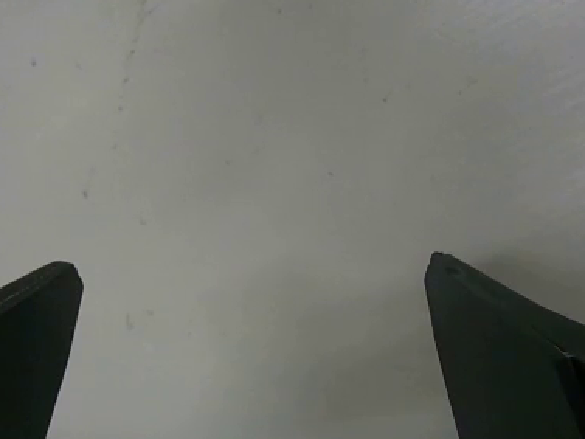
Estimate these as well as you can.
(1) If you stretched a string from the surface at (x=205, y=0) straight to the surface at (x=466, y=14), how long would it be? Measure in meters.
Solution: Roughly 0.093 m
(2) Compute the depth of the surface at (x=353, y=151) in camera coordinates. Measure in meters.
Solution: Roughly 0.203 m
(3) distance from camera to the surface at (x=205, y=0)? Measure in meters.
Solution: Roughly 0.216 m
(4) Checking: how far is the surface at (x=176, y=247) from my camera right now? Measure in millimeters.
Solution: Roughly 249 mm
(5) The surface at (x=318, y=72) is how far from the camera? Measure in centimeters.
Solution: Roughly 20.2 cm
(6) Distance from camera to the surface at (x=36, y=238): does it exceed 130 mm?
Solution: Yes
